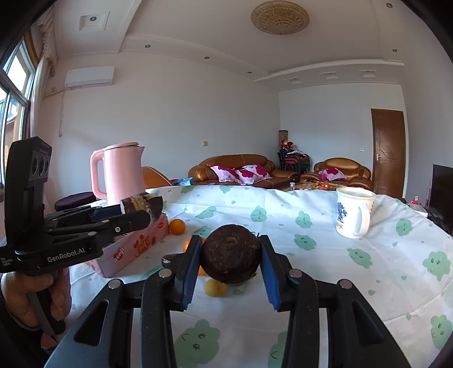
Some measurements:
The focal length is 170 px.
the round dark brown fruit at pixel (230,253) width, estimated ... 3.8 cm.
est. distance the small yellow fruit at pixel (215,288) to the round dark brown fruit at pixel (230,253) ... 11.9 cm.
